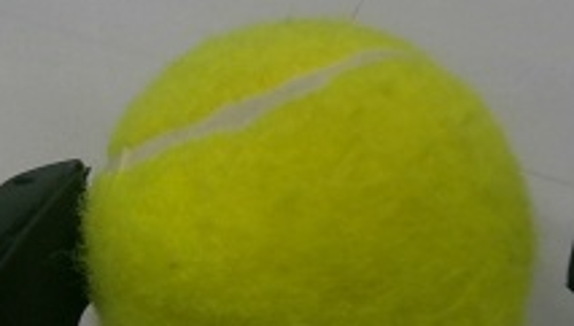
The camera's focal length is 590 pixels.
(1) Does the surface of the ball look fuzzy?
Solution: Yes, it is covered in fuzzy felt.
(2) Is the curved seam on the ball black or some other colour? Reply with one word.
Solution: White
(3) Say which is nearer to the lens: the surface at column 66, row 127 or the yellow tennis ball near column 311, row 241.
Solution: yellow tennis ball near column 311, row 241
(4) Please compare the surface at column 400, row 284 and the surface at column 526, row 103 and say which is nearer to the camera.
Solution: surface at column 400, row 284
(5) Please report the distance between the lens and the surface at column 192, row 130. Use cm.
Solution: 7.1
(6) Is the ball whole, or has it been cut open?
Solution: The part of the ball in view looks whole, with no cuts.
